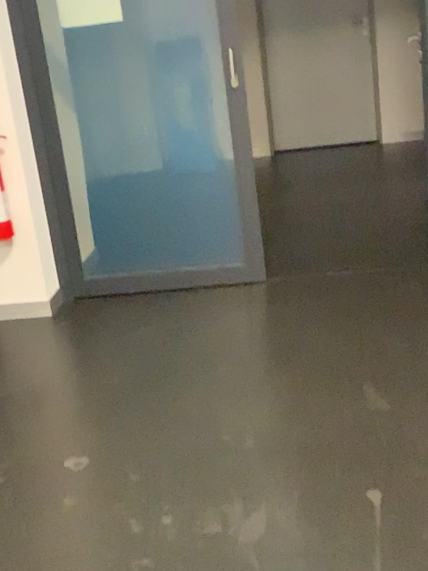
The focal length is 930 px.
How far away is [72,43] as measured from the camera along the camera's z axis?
428cm

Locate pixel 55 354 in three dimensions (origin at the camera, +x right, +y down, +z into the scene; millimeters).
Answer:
(-670, 293, 3955)

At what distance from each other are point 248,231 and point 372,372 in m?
1.28

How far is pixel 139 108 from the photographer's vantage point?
432 cm

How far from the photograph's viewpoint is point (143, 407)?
3388 millimetres

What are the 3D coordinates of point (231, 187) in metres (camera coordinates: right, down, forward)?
(0.08, -0.46, 4.40)

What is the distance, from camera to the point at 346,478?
2.77 m

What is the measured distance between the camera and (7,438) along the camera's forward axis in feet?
10.8

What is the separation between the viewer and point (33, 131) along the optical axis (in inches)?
172

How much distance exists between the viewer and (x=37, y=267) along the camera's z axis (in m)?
4.45

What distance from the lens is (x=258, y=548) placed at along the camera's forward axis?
8.19 ft

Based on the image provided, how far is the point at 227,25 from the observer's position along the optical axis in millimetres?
4201

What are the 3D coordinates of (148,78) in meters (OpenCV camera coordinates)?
(-0.31, -0.96, 4.28)
